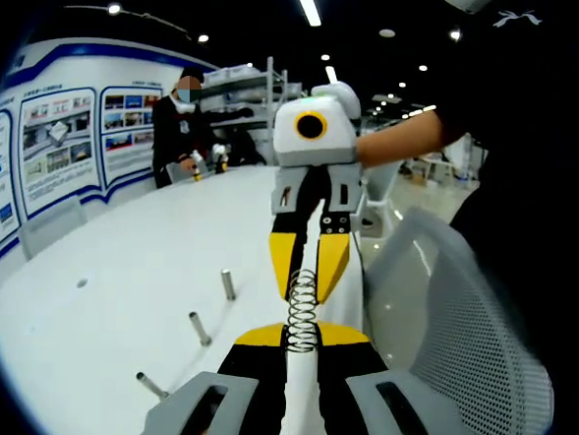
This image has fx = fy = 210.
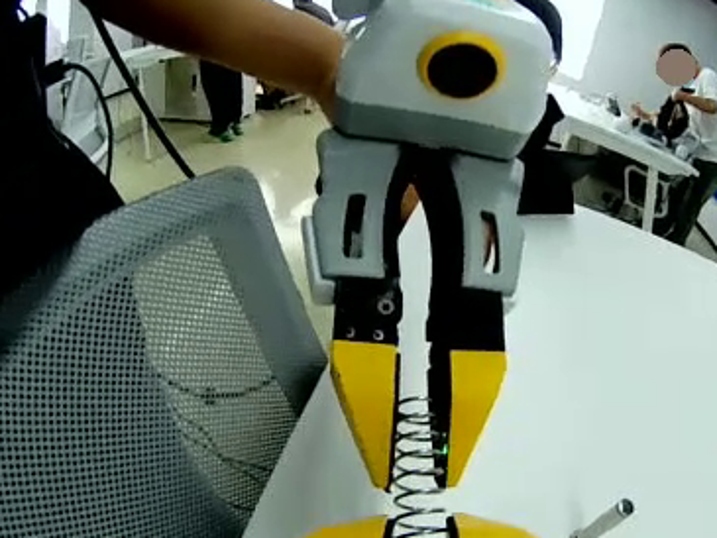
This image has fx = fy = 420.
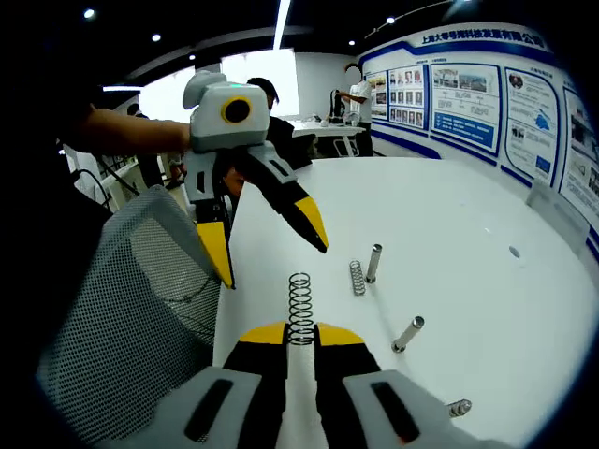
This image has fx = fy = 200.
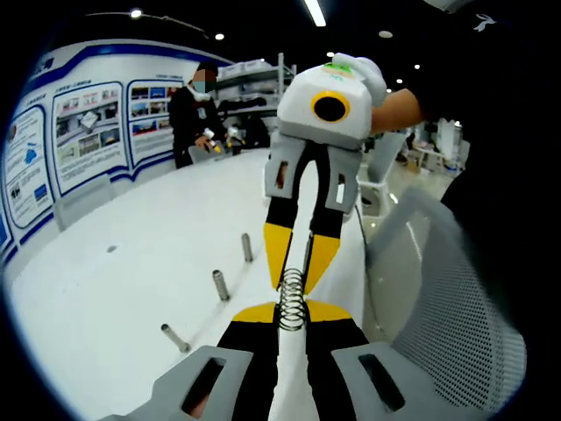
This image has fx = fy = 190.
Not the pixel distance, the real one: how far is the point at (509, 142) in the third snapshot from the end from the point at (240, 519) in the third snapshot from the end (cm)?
They're about 30 cm apart.

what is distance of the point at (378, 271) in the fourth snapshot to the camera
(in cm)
Somewhere near 30 cm.

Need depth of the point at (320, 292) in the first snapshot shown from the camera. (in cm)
Roughly 12 cm.

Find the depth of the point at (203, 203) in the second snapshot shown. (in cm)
Roughly 24 cm from the viewpoint.

